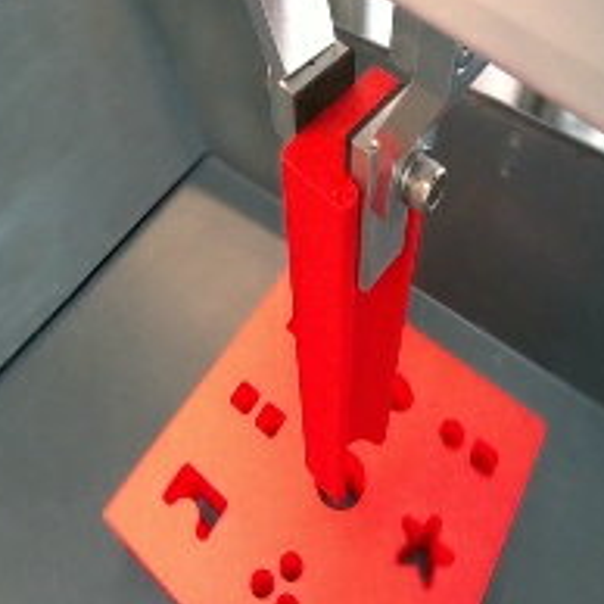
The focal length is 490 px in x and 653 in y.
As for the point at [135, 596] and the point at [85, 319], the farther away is the point at [85, 319].
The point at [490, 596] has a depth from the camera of 344 mm.
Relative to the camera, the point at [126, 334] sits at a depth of 465 mm.
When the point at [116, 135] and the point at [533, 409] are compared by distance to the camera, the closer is the point at [533, 409].
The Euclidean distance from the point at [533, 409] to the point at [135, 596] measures 345 mm.
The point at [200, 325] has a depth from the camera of 468 mm.
